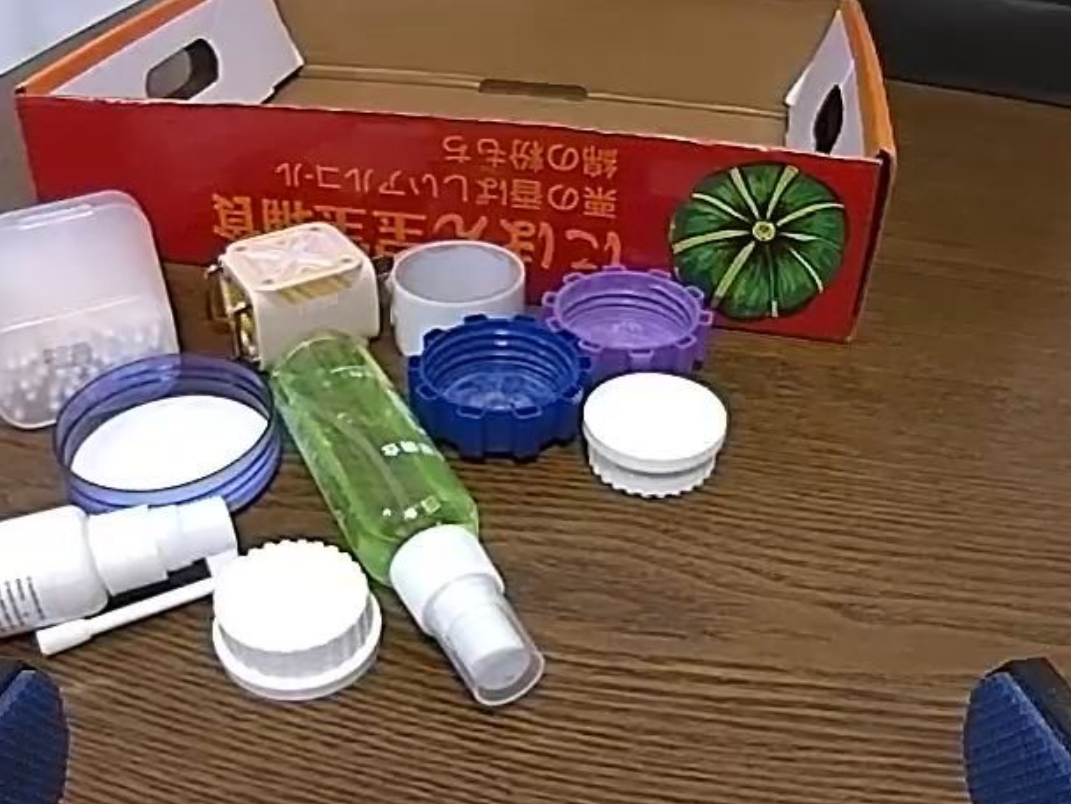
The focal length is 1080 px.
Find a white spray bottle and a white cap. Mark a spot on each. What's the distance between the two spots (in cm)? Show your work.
White spray bottle: at (36, 581), depth: about 23.7 cm
White cap: at (294, 620), depth: about 23.8 cm
Offset across the image: about 6.5 cm
Depth offset = 23.8 - 23.7 = 0.1 cm
Total distance = sqrt(offset across the image^2 + depth offset^2) = sqrt(6.5^2 + 0.1^2) = 6.5 cm
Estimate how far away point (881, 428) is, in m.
0.325
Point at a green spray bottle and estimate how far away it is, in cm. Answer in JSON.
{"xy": [387, 467], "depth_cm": 26.4}
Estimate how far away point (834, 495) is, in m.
0.298
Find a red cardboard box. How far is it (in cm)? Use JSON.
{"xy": [449, 211], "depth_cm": 36.8}
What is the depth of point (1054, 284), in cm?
40.5
